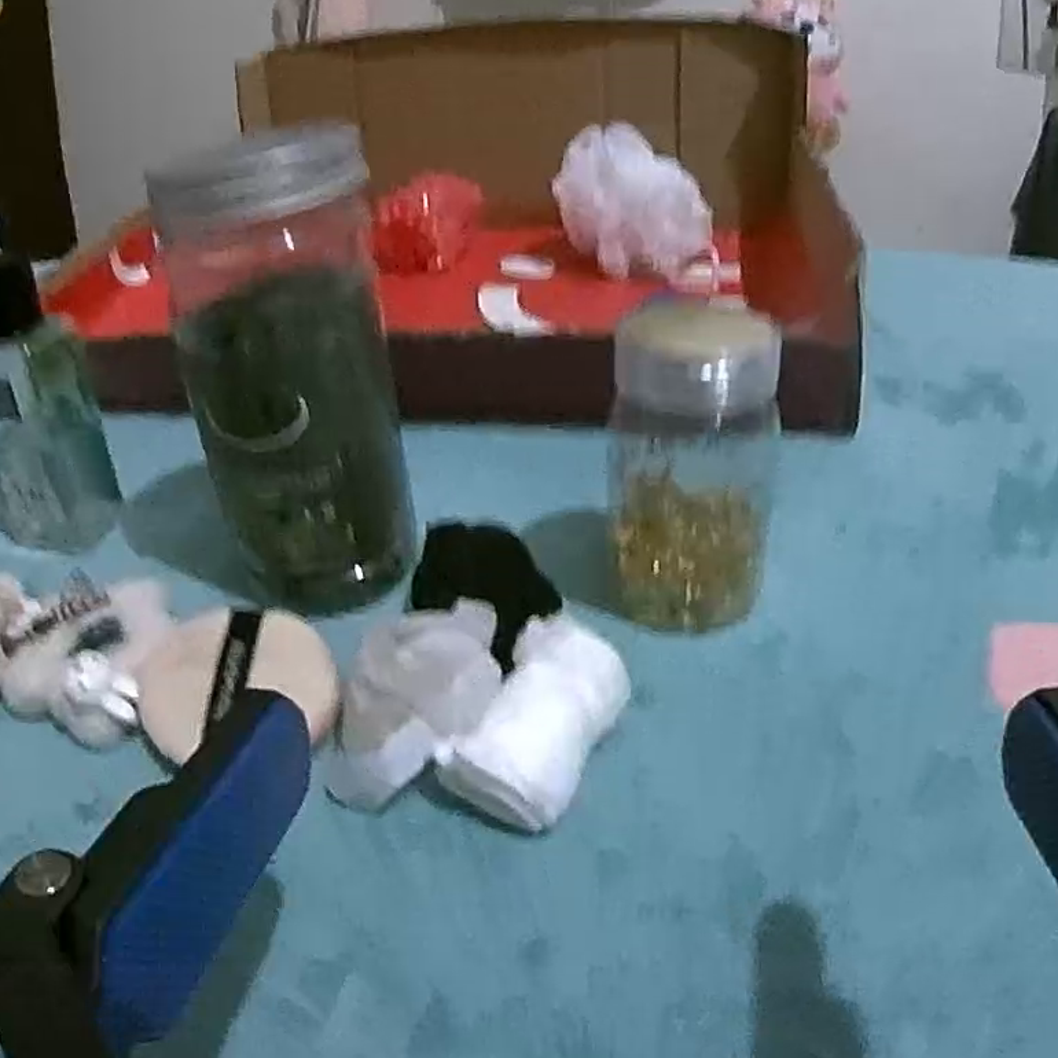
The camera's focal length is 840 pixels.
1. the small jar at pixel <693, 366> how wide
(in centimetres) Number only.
4.1
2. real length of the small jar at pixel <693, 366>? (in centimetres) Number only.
8.5
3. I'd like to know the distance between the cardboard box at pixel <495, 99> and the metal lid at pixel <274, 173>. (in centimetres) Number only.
36.7
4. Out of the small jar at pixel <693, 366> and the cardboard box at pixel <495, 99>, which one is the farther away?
cardboard box
